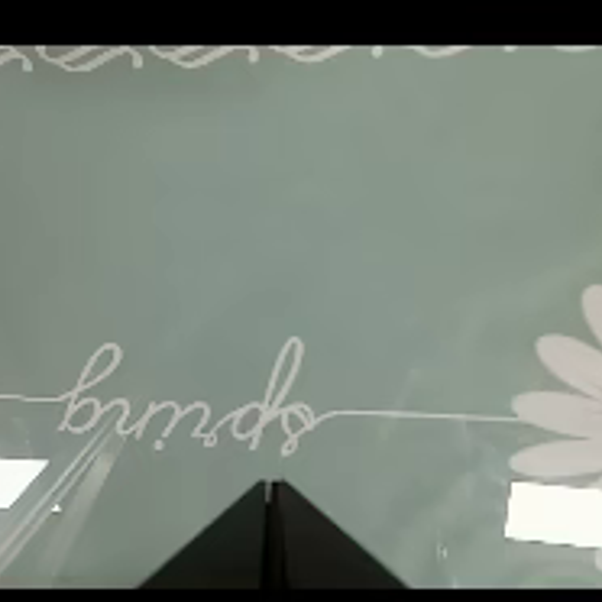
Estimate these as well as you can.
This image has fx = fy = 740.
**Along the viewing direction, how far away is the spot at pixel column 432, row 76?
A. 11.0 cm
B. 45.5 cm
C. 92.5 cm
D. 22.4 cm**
D.

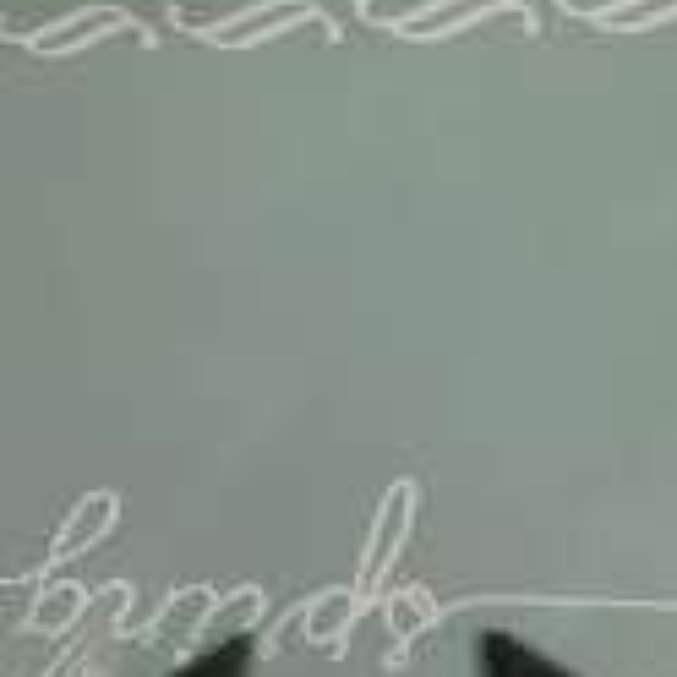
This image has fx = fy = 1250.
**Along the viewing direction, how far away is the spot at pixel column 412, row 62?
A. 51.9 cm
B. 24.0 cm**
B.

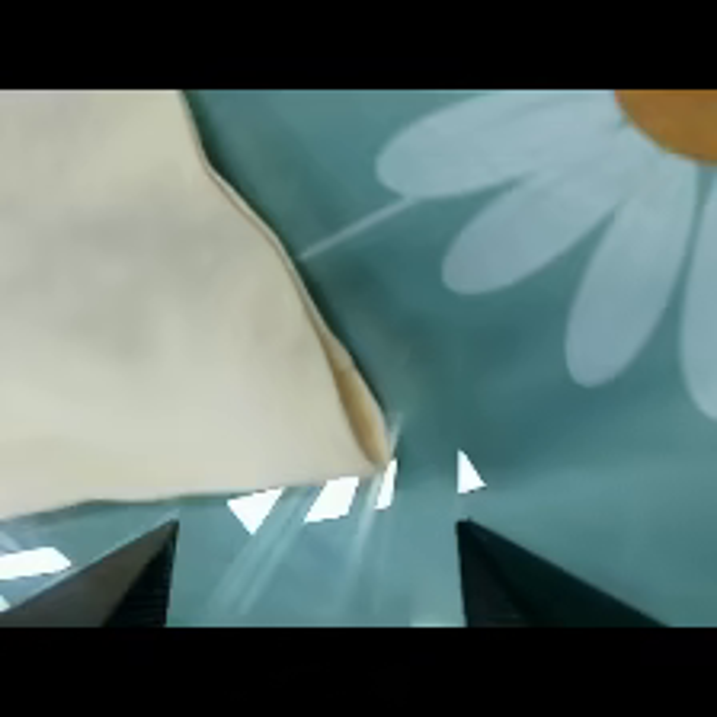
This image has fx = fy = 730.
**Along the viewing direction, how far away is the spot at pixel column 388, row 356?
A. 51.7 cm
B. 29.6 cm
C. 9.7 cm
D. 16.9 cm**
D.

